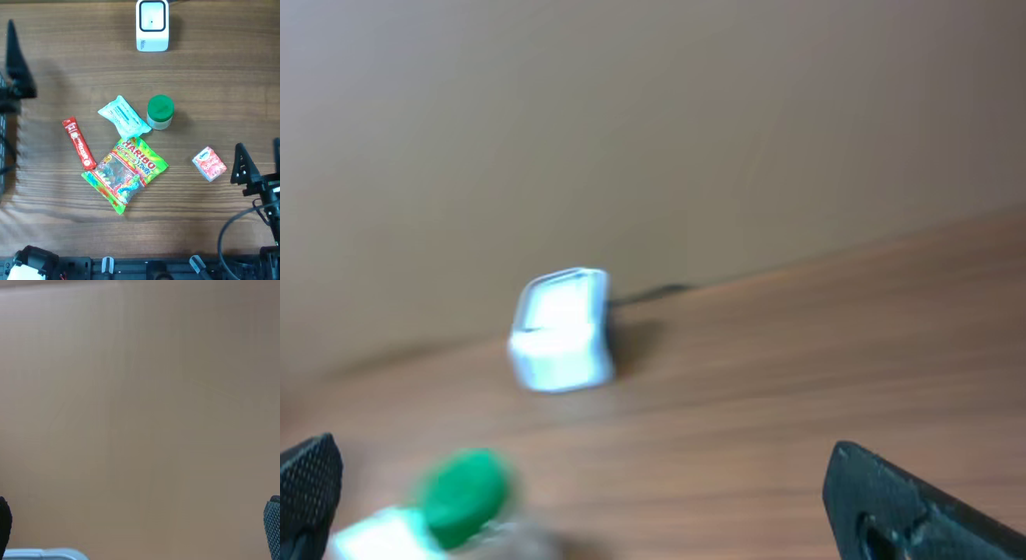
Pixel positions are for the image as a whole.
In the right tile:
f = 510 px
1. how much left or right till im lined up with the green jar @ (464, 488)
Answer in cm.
left by 7.5 cm
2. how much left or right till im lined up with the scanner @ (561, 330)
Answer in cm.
left by 2.5 cm
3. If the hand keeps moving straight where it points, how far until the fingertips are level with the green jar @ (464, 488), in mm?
around 156 mm
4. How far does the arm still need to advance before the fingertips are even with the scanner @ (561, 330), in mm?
around 386 mm
